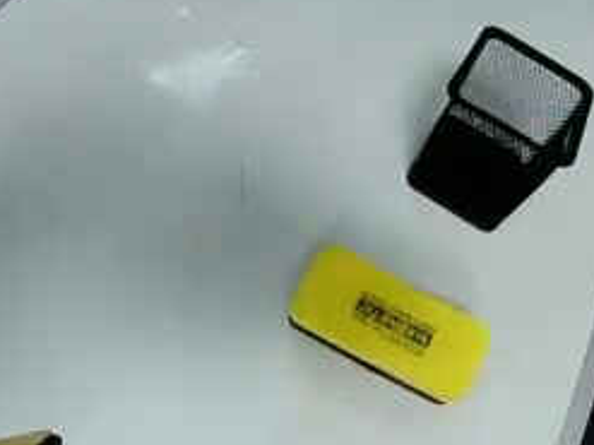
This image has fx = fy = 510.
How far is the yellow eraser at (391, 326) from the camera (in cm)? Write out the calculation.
Actual size ≈ 11.1 cm
Edge pixels: (304, 279), (477, 372)
Size in pixels = √((477 − 304)² + (372 − 279)²) = 196 px
Depth = focal length × actual size / size in pixels = 510 × 11.1 / 196 = 28.9 cm
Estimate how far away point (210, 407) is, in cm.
26.0
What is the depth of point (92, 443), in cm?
23.7
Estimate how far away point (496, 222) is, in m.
0.330
